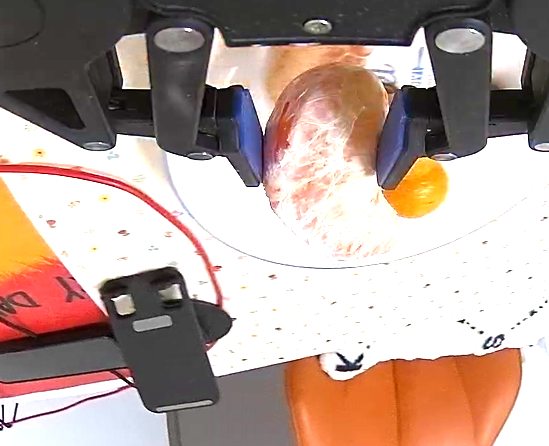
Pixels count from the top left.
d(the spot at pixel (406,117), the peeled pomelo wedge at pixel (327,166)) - 43 millimeters
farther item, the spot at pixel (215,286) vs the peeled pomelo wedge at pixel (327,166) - the spot at pixel (215,286)
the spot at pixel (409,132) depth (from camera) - 99 millimeters
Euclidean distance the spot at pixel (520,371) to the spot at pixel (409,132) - 852 millimeters
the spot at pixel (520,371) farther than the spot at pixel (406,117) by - 683 millimeters
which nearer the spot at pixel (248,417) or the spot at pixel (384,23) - the spot at pixel (384,23)
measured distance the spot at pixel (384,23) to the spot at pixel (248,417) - 1756 millimeters
